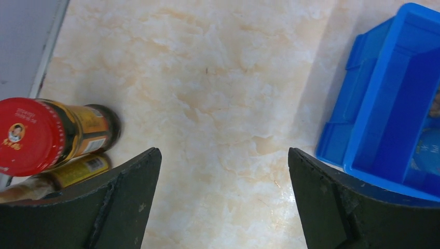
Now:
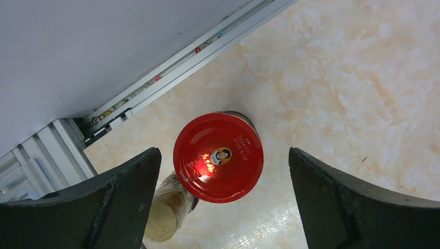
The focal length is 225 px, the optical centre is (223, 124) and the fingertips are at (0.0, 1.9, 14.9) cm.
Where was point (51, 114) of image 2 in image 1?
out of view
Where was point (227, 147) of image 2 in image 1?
[15, 123]
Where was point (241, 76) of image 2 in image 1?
[74, 79]
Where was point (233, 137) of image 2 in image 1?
[13, 113]
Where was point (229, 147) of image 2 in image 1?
[16, 122]
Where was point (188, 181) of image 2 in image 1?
[8, 169]
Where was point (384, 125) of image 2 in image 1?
[200, 36]
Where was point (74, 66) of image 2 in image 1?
out of view
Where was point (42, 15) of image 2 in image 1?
out of view
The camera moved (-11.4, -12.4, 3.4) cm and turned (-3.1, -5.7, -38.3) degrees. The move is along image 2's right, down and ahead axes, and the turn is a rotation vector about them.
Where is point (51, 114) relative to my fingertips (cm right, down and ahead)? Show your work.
Same point in image 1: out of view, so can't triangulate
Depth by eye ≈ 29.1 cm
Right of the camera ≈ -22.7 cm
Down from the camera ≈ -1.3 cm
Offset = (right, down, depth) - fingertips = (-22.7, -1.3, 29.1) - (0.0, 1.9, 14.9) = (-22.7, -3.2, 14.2) cm
Is that point where the fingertips would close? no
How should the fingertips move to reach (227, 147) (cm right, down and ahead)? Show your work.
Same point in image 1: (15, 123)
Lens distortion: small
Corrected for the turn = (15, 123) rotated by (3.1, 5.7, 38.3) degrees = (94, -2)
Disparity in y = -2 - 147 = -149 px
Pixels from centre = -2 - 124 = -126 px
Depth = (focal length × move down - pixels from centre × move ahead) / disparity = (225 × (-12.4) - (-126) × 3.4) / (-149) = (-2790 - (-428.4)) / (-149) = -2361.6 / (-149) = 15.8 cm
Right of the camera = (x - centre x) × depth / focal length = (227 - 223) × 15.8 / 225 = 0.3 cm
Down from the camera = (y - centre y) × depth / focal length = (147 - 124) × 15.8 / 225 = 1.6 cm
Offset = (right, down, depth) - fingertips = (0.3, 1.6, 15.8) - (0.0, 1.9, 14.9) = (0.3, -0.3, 0.9) cm
Is that point where the fingertips would close? maybe
